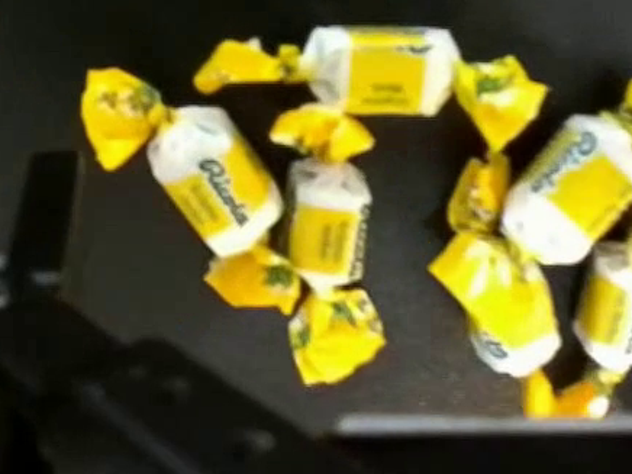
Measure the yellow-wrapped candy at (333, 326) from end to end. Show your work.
Physical size: about 1.6 cm
Endpoints: (326, 292), (345, 377)
Size in the image = sqrt((345 - 326)^2 + (377 - 292)^2) = 87 px
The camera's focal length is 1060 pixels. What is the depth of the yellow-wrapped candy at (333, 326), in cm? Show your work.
Depth = focal length * physical size / size in the image = 1060 * 1.6 / 87 = 19.5 cm
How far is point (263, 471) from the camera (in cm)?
8.2
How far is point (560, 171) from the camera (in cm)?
18.4
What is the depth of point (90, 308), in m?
0.206
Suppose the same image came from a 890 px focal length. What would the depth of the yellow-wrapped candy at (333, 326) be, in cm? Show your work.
Depth = focal length * physical size / size in the image = 890 * 1.6 / 87 = 16.4 cm
